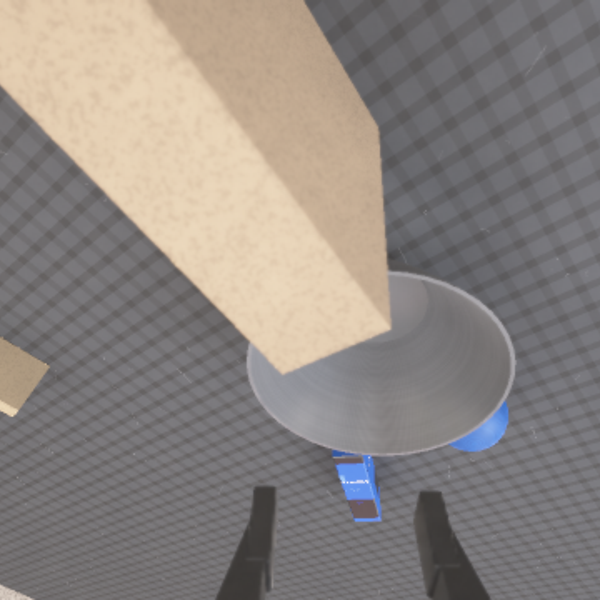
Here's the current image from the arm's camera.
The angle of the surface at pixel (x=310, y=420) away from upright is 26 degrees.
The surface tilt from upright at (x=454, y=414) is 27 degrees.
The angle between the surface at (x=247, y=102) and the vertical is 0 degrees.
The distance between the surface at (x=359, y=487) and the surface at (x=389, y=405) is 101 mm.
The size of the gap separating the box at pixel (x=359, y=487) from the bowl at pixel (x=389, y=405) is 59 mm.
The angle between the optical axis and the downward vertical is 39 degrees.
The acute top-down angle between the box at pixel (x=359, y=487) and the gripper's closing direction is 76 degrees.
